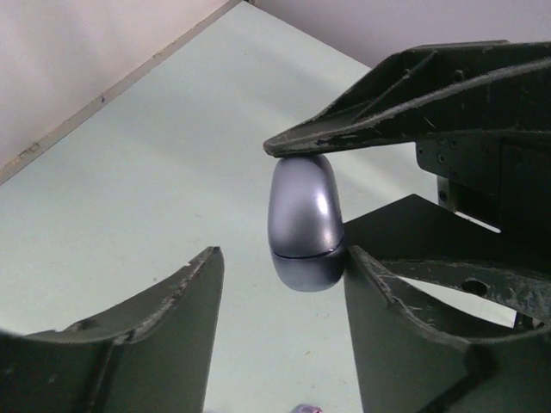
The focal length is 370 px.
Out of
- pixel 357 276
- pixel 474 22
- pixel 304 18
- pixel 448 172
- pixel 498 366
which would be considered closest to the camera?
pixel 498 366

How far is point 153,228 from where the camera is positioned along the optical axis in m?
0.51

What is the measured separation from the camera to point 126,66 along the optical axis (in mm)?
632

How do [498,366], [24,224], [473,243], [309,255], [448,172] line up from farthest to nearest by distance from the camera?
[24,224] > [448,172] > [473,243] > [309,255] > [498,366]

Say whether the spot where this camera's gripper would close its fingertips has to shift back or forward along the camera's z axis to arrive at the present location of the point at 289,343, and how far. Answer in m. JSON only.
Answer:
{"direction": "forward", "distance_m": 0.312}

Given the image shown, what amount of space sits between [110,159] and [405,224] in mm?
488

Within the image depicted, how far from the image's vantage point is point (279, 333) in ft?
1.53

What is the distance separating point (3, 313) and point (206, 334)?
43.3cm

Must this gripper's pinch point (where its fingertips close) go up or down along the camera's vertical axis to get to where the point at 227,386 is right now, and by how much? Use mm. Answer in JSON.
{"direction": "down", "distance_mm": 188}

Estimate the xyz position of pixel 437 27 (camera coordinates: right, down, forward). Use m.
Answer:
(0.302, -0.333, 0.678)

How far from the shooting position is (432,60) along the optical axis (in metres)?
0.15

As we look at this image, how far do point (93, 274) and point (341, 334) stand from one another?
322 mm

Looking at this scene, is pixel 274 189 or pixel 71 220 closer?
pixel 274 189

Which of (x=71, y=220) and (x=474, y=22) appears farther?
(x=474, y=22)

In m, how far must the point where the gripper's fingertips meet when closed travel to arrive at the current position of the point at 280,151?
0.04

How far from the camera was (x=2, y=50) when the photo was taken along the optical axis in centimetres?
43.9

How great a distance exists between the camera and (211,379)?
0.43m

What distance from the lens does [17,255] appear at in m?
0.46

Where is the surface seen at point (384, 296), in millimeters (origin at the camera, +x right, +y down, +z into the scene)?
(27, 23, 92)

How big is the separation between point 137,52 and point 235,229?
14.23 inches

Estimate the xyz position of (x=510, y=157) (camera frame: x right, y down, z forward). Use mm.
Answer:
(91, -19, 140)

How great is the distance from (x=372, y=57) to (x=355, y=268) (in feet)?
2.54

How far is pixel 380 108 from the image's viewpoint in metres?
0.15

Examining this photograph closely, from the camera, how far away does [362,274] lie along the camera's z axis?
0.359ft

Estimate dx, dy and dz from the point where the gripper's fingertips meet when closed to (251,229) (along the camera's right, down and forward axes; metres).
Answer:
(-0.036, 0.013, 0.381)

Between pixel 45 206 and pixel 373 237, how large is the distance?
0.48 metres

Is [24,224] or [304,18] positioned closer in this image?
[24,224]
